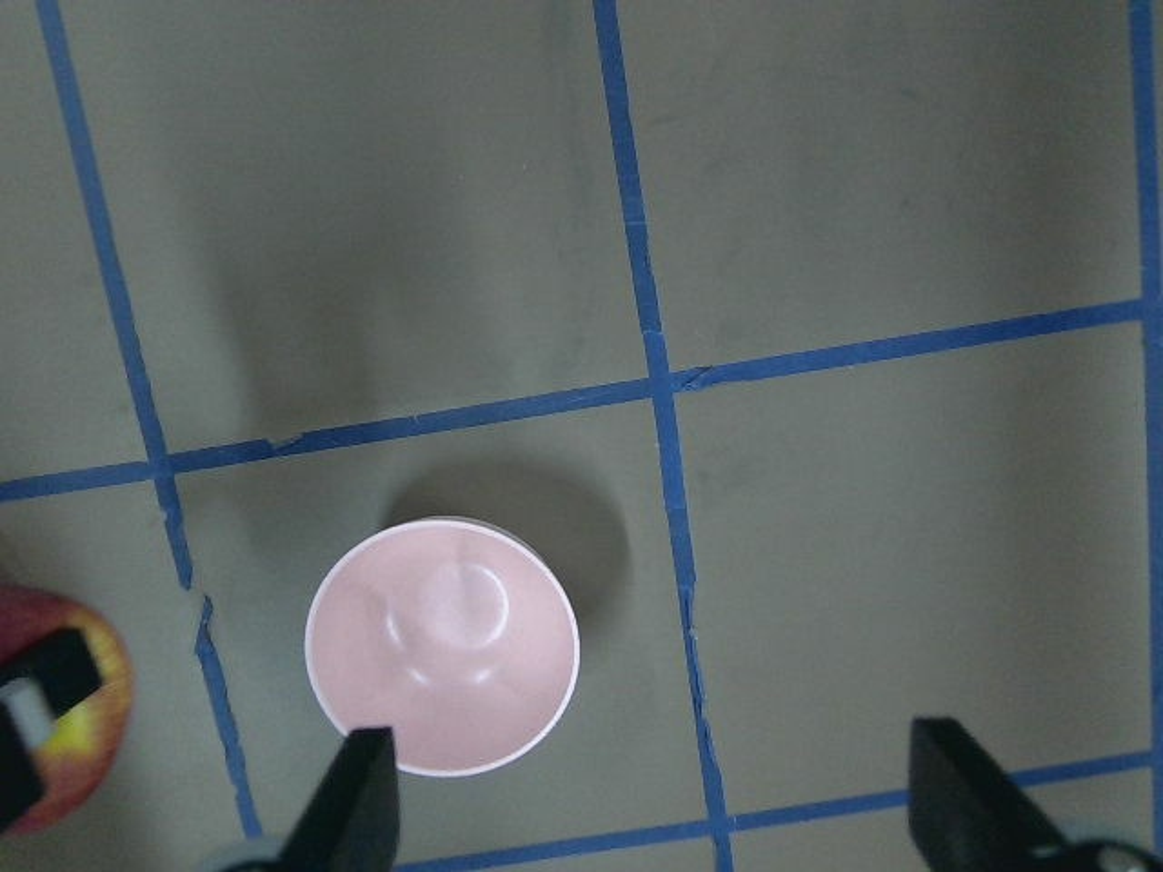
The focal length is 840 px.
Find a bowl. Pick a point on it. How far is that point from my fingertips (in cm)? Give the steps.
Where the fingertips would meet: pixel (648, 742), depth ≈ 16.0 cm
Bowl: pixel (442, 627), depth ≈ 41.8 cm
Ahead = object depth - fingertip depth = 41.8 - 16.0 = 25.8 cm
Right of the fingertips ≈ -8.2 cm
Down from the fingertips ≈ 3.6 cm
Total distance = √(ahead² + right² + down²) = √(25.8² + (-8.2)² + 3.6²) = 27.3 cm
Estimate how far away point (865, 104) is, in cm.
37.8
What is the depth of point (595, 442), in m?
0.406
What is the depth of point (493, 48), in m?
0.372
